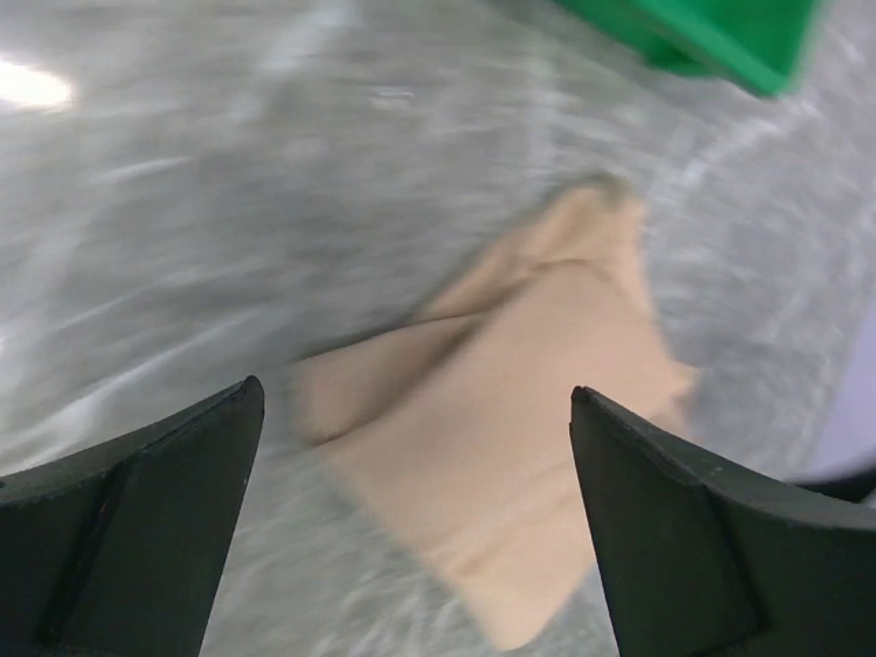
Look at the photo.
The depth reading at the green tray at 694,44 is 245 mm.
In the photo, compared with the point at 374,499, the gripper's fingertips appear higher.
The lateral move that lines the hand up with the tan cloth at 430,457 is 2 mm to the right.
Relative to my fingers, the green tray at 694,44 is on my right.
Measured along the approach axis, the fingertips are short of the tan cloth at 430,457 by 50 mm.
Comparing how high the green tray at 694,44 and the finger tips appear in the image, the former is higher.
